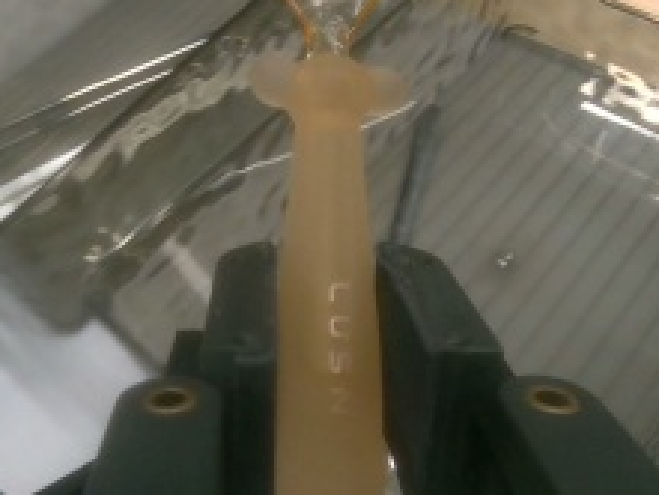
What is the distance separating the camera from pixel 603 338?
0.25 m

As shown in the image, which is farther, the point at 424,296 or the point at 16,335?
the point at 16,335

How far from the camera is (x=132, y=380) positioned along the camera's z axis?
9.73 inches

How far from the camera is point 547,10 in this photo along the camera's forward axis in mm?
327

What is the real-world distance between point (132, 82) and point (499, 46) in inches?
7.42

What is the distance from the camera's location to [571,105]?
313 millimetres

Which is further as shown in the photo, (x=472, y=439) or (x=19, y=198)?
(x=19, y=198)

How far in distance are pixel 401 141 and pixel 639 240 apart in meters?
0.11

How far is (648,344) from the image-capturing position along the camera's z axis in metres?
0.25

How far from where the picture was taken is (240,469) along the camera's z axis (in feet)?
0.24

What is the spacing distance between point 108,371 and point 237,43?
13.7cm

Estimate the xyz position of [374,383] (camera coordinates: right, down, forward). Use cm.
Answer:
(0.6, 1.8, 8.9)

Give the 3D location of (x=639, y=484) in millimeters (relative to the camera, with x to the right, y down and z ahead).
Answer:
(26, 20, 58)

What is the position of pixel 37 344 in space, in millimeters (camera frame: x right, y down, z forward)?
(-120, 40, 256)

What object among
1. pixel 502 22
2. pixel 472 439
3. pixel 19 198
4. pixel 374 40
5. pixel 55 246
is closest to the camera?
pixel 472 439

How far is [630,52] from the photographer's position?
316 millimetres

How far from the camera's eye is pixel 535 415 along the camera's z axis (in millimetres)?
67

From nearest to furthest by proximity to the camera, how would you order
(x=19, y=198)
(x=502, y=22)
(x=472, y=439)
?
(x=472, y=439), (x=19, y=198), (x=502, y=22)

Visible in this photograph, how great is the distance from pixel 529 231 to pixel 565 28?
11.7 centimetres

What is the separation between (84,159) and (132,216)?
0.04 m

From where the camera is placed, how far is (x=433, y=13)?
0.27 meters

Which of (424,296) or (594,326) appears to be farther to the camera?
(594,326)

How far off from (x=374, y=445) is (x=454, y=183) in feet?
0.71
